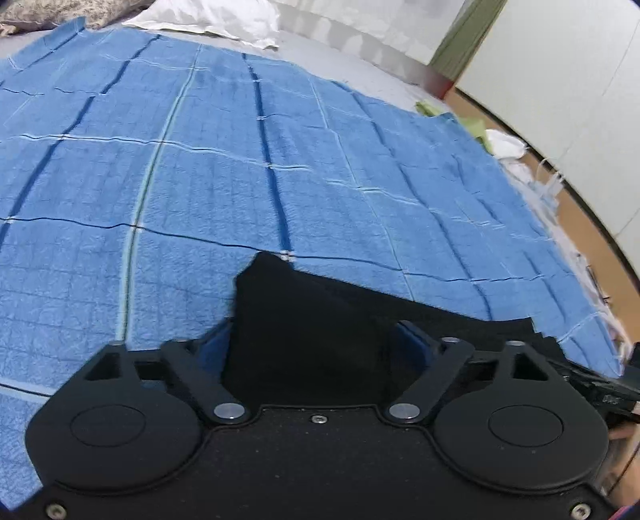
How much deeper does pixel <437, 46> sit in the image than pixel <330, 380>?
=> 118.1 cm
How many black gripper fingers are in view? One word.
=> Two
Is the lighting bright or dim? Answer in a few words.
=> Bright and even
Of the blanket seen at <199, 159> and pixel <276, 106>, is the latter farther from the camera?
=> yes
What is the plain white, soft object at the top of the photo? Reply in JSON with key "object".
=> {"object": "pillow"}
Please report the distance between the lens and pixel <103, 130>.
=> 21.1 cm
Measure the straight-line distance from pixel <469, 18> to pixel <276, 106>.
=> 165.0 cm
